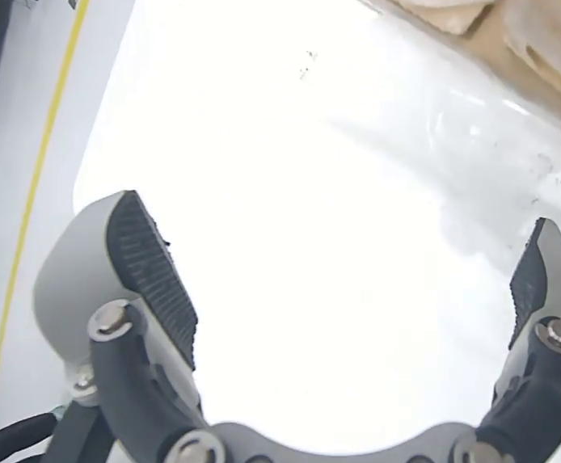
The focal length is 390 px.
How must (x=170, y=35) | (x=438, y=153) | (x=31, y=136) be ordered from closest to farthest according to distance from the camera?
(x=438, y=153)
(x=170, y=35)
(x=31, y=136)

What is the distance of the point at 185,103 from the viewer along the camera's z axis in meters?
0.40

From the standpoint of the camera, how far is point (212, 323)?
411mm

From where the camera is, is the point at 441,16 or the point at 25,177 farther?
the point at 25,177

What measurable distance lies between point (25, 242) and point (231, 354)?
2.89 metres

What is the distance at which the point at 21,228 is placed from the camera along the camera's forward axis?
282.1 centimetres

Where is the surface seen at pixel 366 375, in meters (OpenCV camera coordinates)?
(0.063, 0.107, 0.287)

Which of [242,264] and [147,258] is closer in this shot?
[147,258]

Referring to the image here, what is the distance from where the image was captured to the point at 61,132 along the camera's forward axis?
2.25m

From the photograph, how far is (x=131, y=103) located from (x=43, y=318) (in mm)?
439

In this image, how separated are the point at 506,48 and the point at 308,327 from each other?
28.8cm

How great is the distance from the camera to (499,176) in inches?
8.12

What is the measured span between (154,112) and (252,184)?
17.3 centimetres

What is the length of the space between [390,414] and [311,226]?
0.491ft

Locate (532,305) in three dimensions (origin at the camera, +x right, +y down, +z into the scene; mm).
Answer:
(64, 19, 90)

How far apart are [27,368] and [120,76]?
10.349 feet

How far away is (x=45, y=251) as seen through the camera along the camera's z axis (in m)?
2.53

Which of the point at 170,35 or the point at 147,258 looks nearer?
the point at 147,258

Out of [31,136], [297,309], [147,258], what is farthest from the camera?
[31,136]

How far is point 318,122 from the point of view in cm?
29.4

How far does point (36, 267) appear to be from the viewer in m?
2.67

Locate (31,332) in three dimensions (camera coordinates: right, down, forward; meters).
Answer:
(-1.638, 0.665, 2.830)

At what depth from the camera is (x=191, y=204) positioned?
0.41 m
